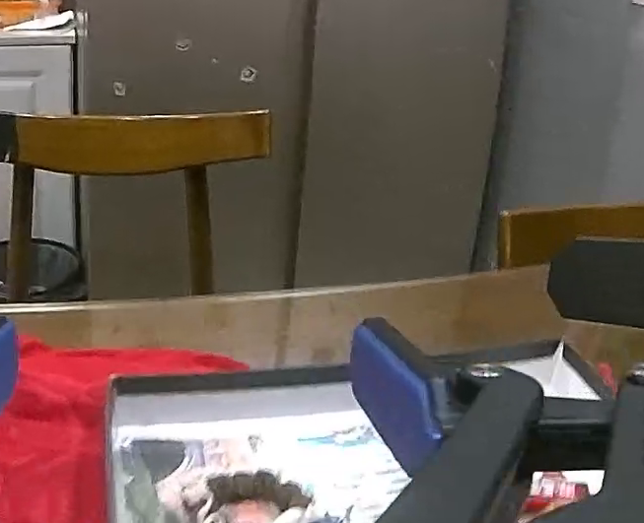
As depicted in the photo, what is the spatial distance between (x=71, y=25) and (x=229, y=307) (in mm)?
1316

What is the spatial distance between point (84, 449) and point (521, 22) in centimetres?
153.8

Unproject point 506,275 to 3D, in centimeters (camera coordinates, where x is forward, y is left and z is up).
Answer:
(75.7, -19.3, -1.7)

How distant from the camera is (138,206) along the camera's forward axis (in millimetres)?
1488

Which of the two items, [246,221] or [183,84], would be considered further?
[246,221]

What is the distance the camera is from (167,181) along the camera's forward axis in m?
1.479

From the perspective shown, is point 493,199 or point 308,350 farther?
point 493,199

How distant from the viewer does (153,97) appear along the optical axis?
1404 millimetres

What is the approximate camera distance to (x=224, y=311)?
635 millimetres

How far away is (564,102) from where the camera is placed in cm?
157.4

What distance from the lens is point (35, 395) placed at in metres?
0.452

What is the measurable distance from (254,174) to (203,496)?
3.919 feet

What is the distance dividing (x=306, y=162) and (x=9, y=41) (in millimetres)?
763

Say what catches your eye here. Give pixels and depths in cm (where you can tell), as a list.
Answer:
- shallow open box (128, 386): 44.2 cm
- glass-topped wooden table (286, 315)

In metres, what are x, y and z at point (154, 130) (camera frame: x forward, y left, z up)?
(1.126, 0.261, 0.205)

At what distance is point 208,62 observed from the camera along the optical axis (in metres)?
1.411

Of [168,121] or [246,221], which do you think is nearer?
[168,121]

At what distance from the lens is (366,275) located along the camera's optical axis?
1763mm
